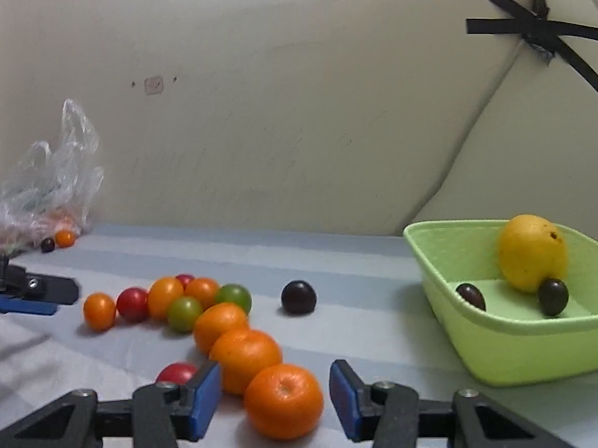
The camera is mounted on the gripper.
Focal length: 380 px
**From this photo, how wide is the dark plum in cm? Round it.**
3 centimetres

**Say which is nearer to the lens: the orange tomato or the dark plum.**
the dark plum

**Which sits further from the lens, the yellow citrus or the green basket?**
the yellow citrus

